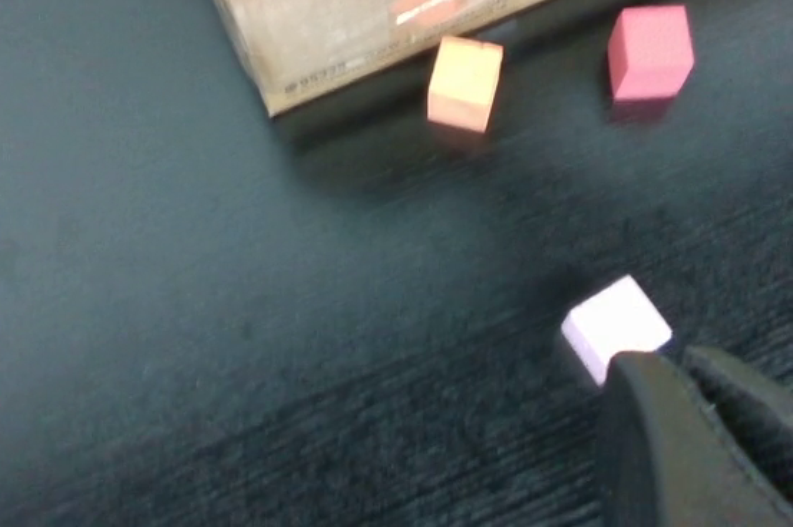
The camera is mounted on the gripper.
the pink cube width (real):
5 cm
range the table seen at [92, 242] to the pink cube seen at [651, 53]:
35 cm
